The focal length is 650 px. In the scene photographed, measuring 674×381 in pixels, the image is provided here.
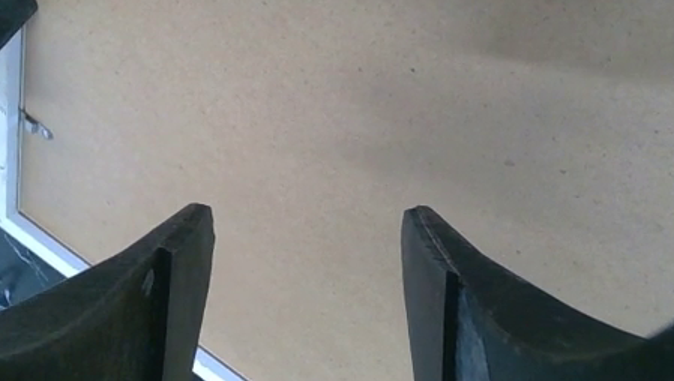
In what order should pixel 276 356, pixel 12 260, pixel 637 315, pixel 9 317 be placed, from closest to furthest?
1. pixel 9 317
2. pixel 637 315
3. pixel 276 356
4. pixel 12 260

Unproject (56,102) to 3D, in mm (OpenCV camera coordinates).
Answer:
(-131, -41, 301)

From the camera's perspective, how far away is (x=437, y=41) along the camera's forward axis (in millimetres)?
188

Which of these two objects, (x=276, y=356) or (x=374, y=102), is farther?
(x=276, y=356)

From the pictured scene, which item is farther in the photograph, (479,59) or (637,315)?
(637,315)

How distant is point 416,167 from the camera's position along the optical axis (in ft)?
0.73

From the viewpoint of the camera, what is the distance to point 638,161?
191 millimetres

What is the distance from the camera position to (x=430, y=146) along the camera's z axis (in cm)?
21.4

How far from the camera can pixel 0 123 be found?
32.7cm

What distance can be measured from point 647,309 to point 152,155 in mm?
208

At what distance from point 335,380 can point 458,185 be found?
0.518 ft

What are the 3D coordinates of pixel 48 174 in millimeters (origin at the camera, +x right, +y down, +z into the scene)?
(-154, -9, 347)

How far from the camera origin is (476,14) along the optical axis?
0.18 meters

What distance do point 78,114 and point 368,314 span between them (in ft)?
0.53

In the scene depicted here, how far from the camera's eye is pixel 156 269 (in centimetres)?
10.4

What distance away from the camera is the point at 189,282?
0.12 m

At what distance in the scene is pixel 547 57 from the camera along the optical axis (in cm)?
17.6

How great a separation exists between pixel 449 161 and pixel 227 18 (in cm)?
9.0

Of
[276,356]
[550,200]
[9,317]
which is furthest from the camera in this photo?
[276,356]

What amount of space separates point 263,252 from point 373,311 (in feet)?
0.18

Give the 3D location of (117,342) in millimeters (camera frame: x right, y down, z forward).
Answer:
(-28, 19, 84)

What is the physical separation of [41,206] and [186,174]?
13.6 centimetres

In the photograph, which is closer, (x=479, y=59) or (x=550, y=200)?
(x=479, y=59)
